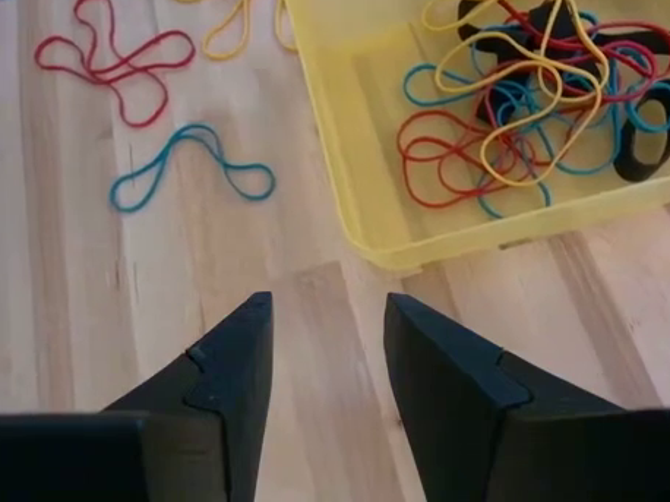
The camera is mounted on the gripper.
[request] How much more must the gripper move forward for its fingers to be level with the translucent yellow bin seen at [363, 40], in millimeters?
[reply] 254 mm
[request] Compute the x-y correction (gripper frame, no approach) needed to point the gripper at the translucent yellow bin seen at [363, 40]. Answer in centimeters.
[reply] 3.8 cm right, then 6.7 cm up
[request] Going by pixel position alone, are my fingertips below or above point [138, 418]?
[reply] above
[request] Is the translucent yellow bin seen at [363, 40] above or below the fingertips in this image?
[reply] above
